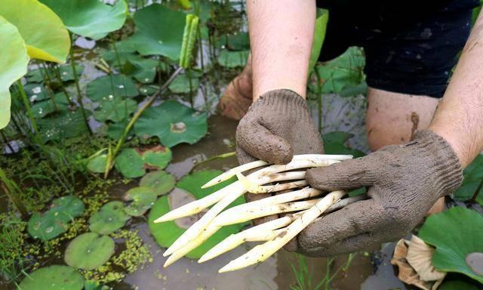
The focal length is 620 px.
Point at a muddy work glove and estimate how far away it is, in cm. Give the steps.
Position in the image: (386, 192)
Edges: (298, 248), (452, 151)
Size in pixels = sqrt((452 - 298)**2 + (248 - 151)**2) = 182 px
Physical size ~ 20.0 cm
Distance from the camera = focal length * physical size / size in pixels = 620 * 20.0 / 182 = 68.1 cm
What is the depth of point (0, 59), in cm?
71.2
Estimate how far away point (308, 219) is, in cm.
66.9
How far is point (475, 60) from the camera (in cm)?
74.9
